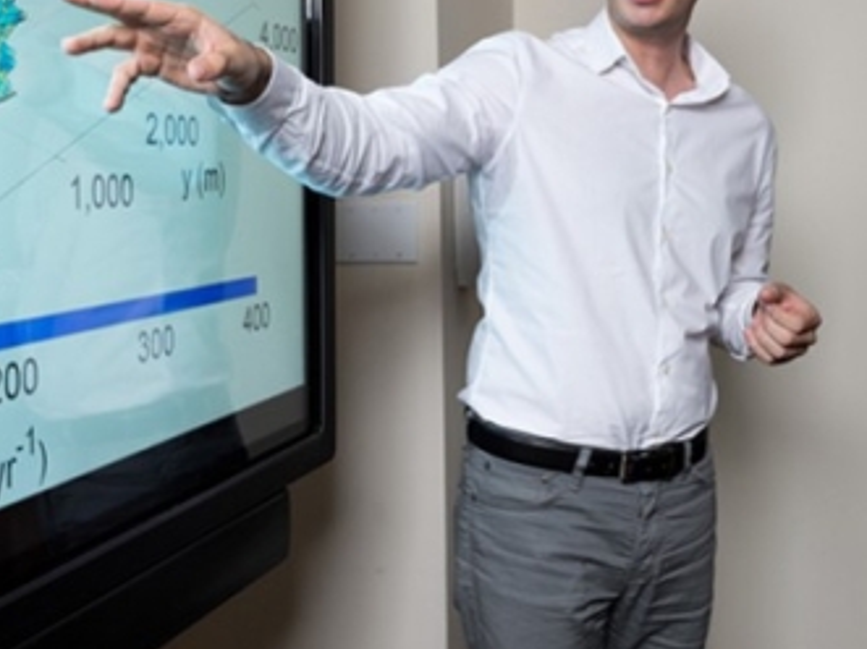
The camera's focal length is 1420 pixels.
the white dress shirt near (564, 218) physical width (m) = 0.5
